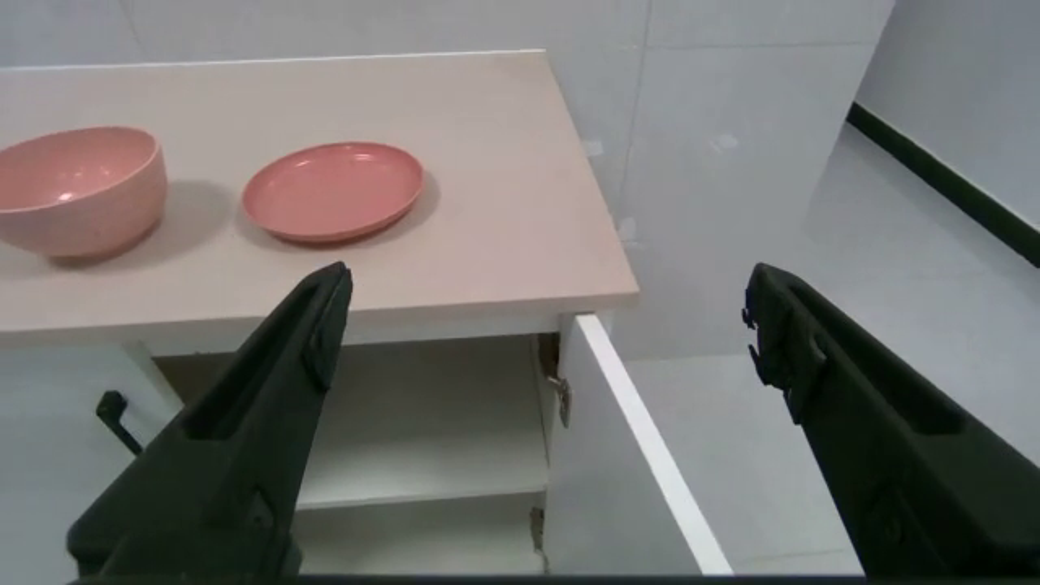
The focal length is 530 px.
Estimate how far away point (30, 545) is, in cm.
63.8
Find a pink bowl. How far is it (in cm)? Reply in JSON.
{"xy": [82, 176], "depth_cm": 48.7}
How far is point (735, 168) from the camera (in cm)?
103.6
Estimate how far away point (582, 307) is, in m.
0.401
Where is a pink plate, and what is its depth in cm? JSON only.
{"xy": [337, 189], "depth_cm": 52.2}
